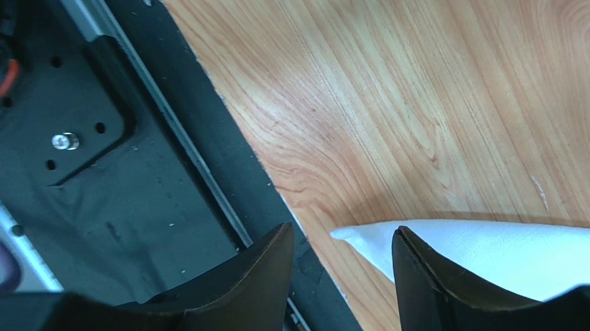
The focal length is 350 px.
Determine the axial distance between the fingertips and the cloth at pixel (538,258). (in mm) Answer in a sentence. That'd be 6 mm.
What lateral offset separates the cloth at pixel (538,258) from the gripper's fingertips? (in mm) Tell me briefly. Close to 101 mm to the right.
